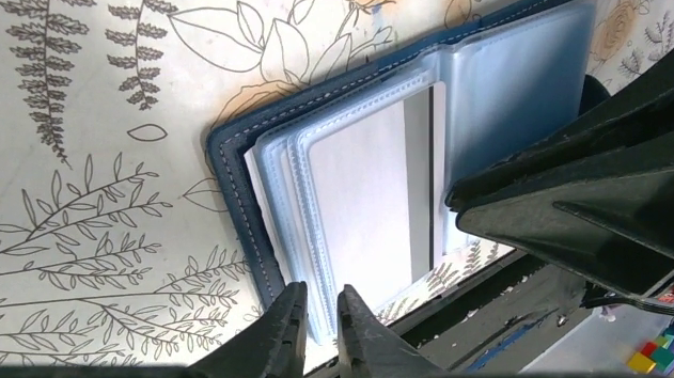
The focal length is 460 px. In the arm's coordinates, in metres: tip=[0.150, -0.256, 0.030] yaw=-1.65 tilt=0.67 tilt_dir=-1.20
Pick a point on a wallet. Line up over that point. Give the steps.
Wallet: at (339, 164)
Going straight down, the gripper lands at: (303, 276)
Gap right in the image ≈ 0.013 m
Gap up in the image ≈ 0.038 m
Image right, in the arm's axes = (cos(yaw), sin(yaw)) = (cos(-1.65), sin(-1.65)) = (-0.079, -0.997)
Image up, in the arm's axes = (-sin(yaw), cos(yaw)) = (0.997, -0.079)
Move = gap right × image right + gap up × image up = 0.013 × (-0.079, -0.997) + 0.038 × (0.997, -0.079) = (0.037, -0.016) m
New position = tip + move = (0.150, -0.256) + (0.037, -0.016) = (0.187, -0.272) m
Length of the move = √(0.037² + (-0.016)²) = 0.040 m
Already lined up (within 0.02 m)? 0.040 ≥ 0.02, so no
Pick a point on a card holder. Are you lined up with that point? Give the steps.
Card holder: at (235, 136)
Going straight down, the gripper lands at: (303, 276)
Gap right in the image ≈ -0.015 m
Gap up in the image ≈ 0.051 m
Image right, in the arm's axes = (cos(yaw), sin(yaw)) = (cos(-1.65), sin(-1.65)) = (-0.079, -0.997)
Image up, in the arm's axes = (-sin(yaw), cos(yaw)) = (0.997, -0.079)
Move = gap right × image right + gap up × image up = -0.015 × (-0.079, -0.997) + 0.051 × (0.997, -0.079) = (0.052, 0.011) m
New position = tip + move = (0.150, -0.256) + (0.052, 0.011) = (0.202, -0.245) m
Length of the move = √(0.052² + 0.011²) = 0.053 m
Lined up (within 0.02 m)? 0.053 ≥ 0.02, so no
